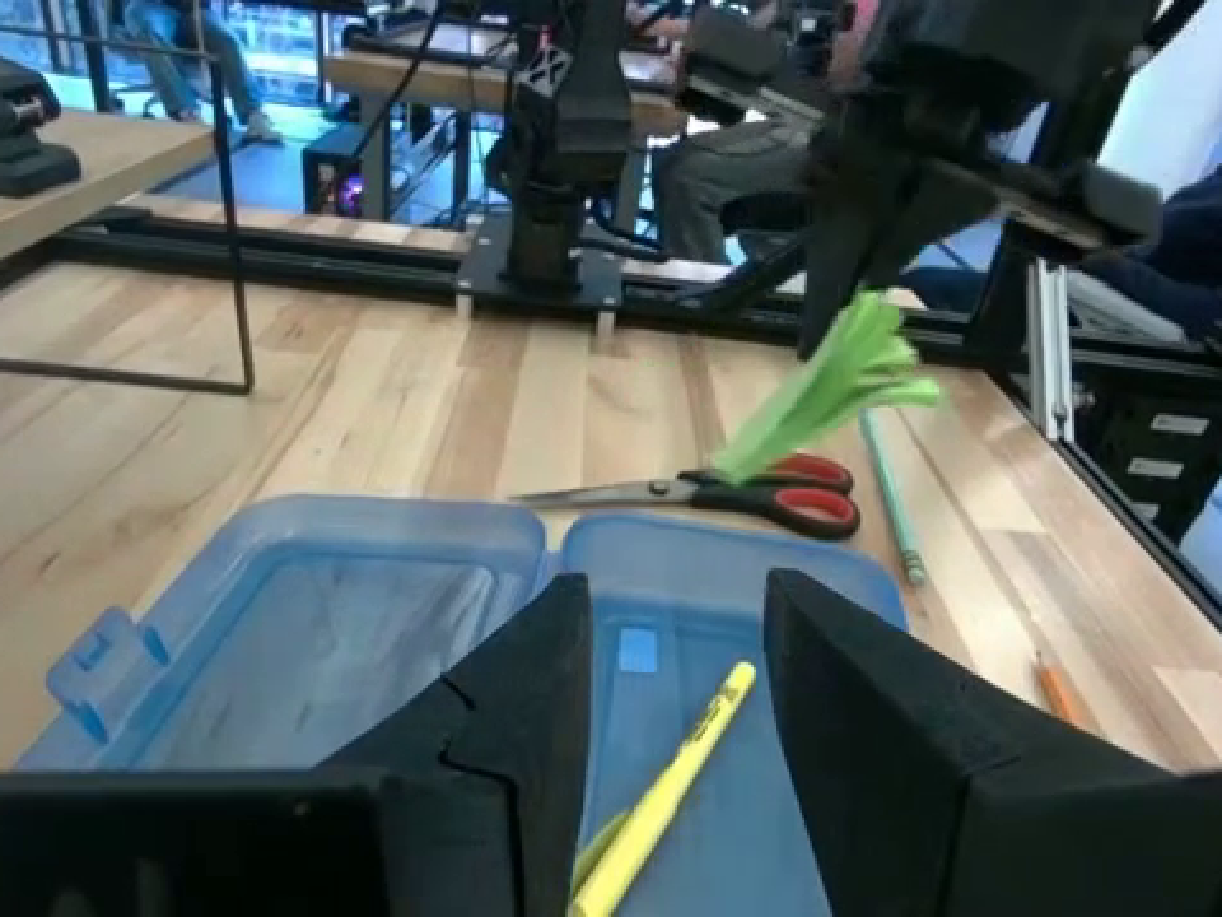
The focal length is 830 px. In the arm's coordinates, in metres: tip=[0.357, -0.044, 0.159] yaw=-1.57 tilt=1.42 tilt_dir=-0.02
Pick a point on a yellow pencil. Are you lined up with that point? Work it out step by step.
Yellow pencil: pixel (619, 867)
Spot straight below the gripper: below the image
Error right in the image: about 0.017 m
Error up in the image: about 0.073 m
Image right, in the arm's axes = (cos(yaw), sin(yaw)) = (cos(-1.57), sin(-1.57)) = (0.001, -1.000)
Image up, in the arm's axes = (-sin(yaw), cos(yaw)) = (1.000, 0.001)
Move = error right * image right + error up * image up = 0.017 * (0.001, -1.000) + 0.073 * (1.000, 0.001) = (0.073, -0.017) m
Goal = tip + move = (0.357, -0.044) + (0.073, -0.017) = (0.430, -0.061) m
Distance to move = sqrt(0.073^2 + (-0.017)^2) = 0.075 m
Lined up (within 0.02 m)? 0.075 >= 0.02, so no
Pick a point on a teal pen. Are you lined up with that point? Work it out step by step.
Teal pen: pixel (907, 538)
Spot straight below the gripper: below the image
Error right in the image: about 0.172 m
Error up in the image: about 0.273 m
Image right, in the arm's axes = (cos(yaw), sin(yaw)) = (cos(-1.57), sin(-1.57)) = (0.001, -1.000)
Image up, in the arm's axes = (-sin(yaw), cos(yaw)) = (1.000, 0.001)
Move = error right * image right + error up * image up = 0.172 * (0.001, -1.000) + 0.273 * (1.000, 0.001) = (0.273, -0.172) m
Goal = tip + move = (0.357, -0.044) + (0.273, -0.172) = (0.630, -0.216) m
Distance to move = sqrt(0.273^2 + (-0.172)^2) = 0.323 m
Lined up (within 0.02 m)? 0.323 >= 0.02, so no
